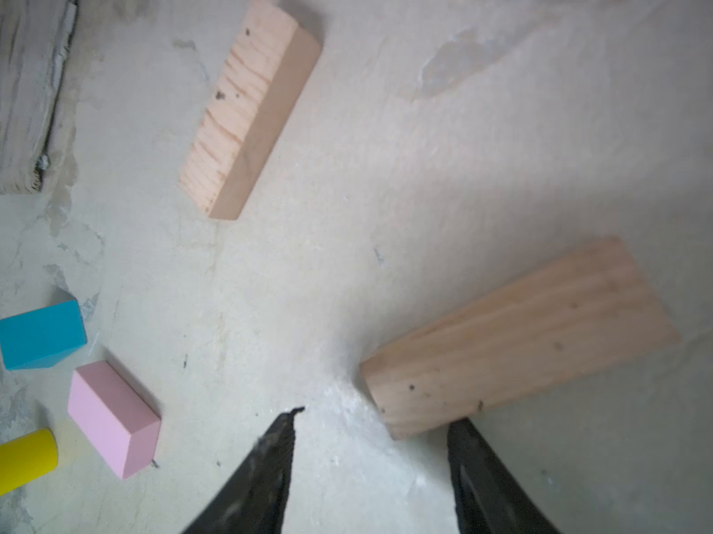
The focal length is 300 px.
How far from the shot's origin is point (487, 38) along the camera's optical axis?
86 mm

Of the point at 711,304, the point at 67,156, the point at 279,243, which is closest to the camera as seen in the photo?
the point at 711,304

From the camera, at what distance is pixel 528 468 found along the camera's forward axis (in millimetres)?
88

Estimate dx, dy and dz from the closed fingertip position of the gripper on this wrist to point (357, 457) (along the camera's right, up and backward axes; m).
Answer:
(-0.004, -0.018, -0.020)

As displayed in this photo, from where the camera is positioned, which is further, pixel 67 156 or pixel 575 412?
pixel 67 156

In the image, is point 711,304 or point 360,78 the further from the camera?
point 360,78

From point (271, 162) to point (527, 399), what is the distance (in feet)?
0.401

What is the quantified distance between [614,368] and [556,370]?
20 mm

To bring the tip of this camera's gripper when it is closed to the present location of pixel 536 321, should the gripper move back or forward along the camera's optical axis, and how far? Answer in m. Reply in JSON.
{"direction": "back", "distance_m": 0.022}

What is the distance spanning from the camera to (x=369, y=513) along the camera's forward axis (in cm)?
11.4

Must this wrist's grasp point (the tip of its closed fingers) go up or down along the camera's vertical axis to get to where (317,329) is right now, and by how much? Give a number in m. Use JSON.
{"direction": "up", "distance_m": 0.027}

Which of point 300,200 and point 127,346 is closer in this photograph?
point 300,200

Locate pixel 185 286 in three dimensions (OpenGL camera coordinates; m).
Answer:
(-0.085, -0.009, -0.156)

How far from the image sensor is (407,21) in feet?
0.318

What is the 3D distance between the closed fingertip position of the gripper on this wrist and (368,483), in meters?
0.032

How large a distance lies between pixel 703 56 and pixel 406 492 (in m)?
0.142

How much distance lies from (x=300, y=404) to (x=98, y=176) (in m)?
0.178

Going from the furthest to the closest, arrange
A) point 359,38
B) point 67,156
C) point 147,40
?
1. point 67,156
2. point 147,40
3. point 359,38

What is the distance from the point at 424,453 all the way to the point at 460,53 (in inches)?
4.80

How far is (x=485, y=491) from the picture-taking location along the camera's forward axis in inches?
2.61

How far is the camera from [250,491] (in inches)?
2.60

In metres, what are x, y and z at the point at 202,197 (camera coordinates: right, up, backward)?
(-0.062, 0.027, -0.125)

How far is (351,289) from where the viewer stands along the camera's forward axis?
112 millimetres

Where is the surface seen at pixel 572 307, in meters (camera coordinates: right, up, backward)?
(0.051, -0.009, -0.069)

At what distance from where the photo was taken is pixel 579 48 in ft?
0.249

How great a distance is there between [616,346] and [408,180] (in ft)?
0.227

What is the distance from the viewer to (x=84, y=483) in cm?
21.8
